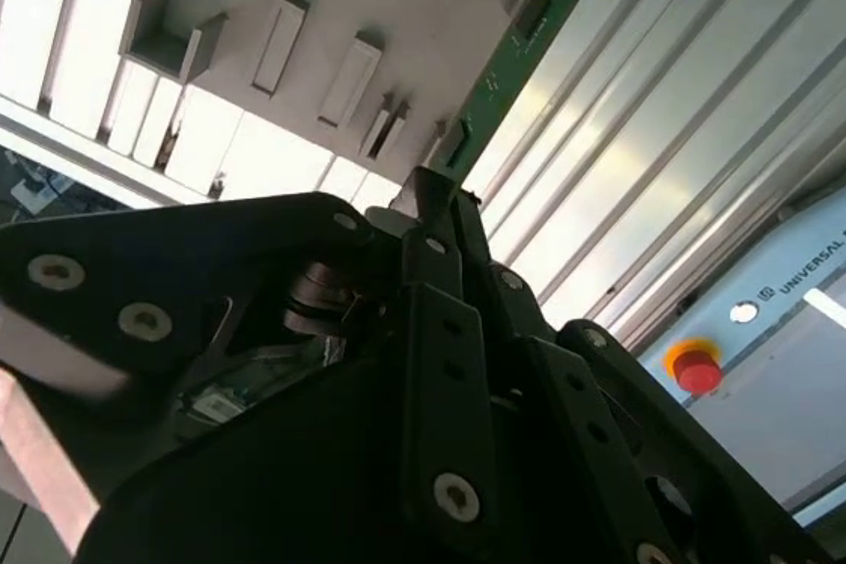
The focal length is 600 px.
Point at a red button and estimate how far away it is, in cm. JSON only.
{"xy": [697, 373], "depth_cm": 39.3}
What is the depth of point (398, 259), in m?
0.12
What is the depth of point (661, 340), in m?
0.41
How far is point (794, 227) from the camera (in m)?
0.36
